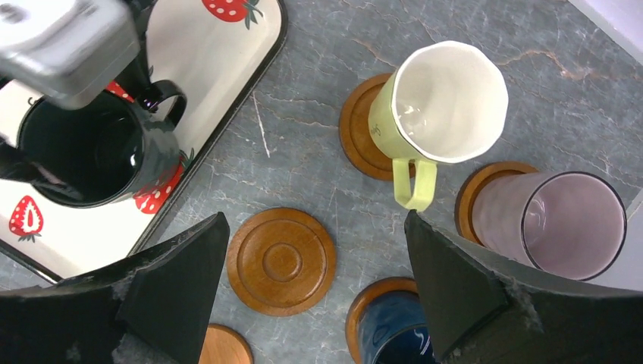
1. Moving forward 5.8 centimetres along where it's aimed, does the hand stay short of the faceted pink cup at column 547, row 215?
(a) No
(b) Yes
(b) Yes
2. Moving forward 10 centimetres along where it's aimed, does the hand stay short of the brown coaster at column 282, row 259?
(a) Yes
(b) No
(b) No
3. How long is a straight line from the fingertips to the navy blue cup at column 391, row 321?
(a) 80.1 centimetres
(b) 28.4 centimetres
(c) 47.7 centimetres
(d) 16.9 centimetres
(d) 16.9 centimetres
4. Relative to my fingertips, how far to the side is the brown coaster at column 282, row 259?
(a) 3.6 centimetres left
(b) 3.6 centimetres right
(a) 3.6 centimetres left
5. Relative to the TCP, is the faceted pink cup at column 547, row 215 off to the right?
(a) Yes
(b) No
(a) Yes
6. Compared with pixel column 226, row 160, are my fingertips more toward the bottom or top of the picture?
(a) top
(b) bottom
(b) bottom
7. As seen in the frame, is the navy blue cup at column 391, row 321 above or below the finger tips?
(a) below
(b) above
(a) below
